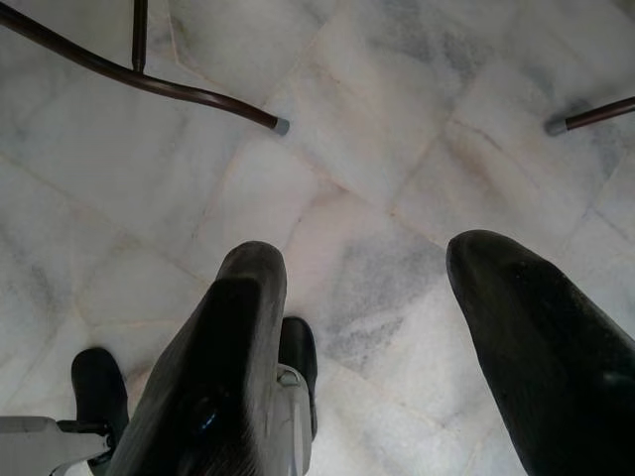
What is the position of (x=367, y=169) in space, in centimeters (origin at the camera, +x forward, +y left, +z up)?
(66.7, -8.4, 10.7)

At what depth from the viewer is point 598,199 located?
66.8cm

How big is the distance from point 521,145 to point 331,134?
0.33 m

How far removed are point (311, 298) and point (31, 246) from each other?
468mm

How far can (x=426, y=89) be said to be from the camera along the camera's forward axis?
0.69 m

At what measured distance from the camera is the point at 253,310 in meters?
0.07

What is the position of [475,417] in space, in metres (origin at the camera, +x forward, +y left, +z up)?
(0.620, -0.248, -0.291)

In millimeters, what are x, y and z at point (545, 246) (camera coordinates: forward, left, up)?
(659, -379, -23)

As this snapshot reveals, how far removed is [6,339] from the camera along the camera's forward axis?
63.2 centimetres

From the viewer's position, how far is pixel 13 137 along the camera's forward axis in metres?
0.67

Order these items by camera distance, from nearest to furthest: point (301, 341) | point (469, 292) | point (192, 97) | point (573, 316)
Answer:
point (573, 316) < point (469, 292) < point (192, 97) < point (301, 341)

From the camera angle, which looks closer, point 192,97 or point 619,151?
point 192,97

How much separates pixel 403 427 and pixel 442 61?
0.61 meters

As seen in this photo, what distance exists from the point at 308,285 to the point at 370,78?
0.37m

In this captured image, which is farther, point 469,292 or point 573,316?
point 469,292

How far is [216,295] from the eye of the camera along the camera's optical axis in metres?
0.07

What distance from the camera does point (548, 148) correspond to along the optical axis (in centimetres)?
67.6

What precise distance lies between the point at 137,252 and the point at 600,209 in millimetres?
775

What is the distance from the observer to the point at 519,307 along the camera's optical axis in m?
0.07

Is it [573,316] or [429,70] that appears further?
[429,70]

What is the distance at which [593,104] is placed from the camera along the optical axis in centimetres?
68.7

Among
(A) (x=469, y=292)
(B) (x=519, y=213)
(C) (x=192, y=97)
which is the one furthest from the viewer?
(B) (x=519, y=213)

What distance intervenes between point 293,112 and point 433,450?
1.936 ft
